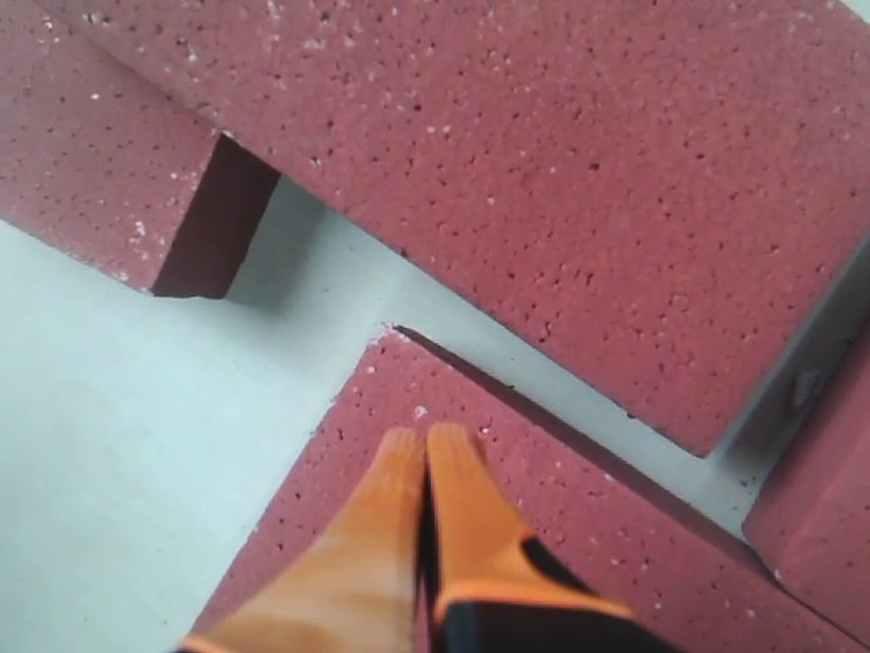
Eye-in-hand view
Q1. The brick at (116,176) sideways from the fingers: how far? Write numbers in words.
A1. left ten centimetres

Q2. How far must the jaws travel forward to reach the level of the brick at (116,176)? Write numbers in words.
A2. twelve centimetres

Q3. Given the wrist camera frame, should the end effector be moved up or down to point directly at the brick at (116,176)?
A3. up

